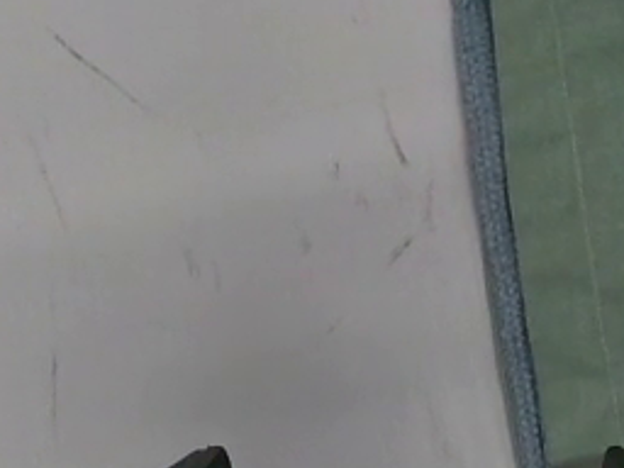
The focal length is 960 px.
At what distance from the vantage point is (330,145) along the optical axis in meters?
0.293

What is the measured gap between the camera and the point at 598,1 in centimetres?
26.9

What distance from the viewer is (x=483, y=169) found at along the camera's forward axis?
0.276 m

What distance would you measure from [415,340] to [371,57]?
85mm

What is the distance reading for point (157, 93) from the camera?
31.1 cm

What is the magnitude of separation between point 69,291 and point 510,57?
0.152 metres

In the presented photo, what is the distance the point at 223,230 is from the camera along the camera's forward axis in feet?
0.980

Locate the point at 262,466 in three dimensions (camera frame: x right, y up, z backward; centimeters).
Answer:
(-1.5, -7.0, -28.5)

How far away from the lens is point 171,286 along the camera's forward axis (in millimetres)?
301

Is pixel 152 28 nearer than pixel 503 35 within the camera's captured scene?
No

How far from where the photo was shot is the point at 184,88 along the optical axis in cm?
30.9

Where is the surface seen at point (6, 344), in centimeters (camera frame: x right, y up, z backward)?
(-9.6, -3.6, -31.3)

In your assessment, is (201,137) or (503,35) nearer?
(503,35)

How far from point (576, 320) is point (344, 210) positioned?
0.076 meters

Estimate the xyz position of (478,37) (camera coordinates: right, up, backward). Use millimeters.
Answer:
(49, 56, -282)

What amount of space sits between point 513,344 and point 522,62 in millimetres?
80

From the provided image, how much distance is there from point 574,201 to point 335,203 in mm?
71

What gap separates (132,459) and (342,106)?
12.5 cm

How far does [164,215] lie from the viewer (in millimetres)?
304

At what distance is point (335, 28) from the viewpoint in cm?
29.9
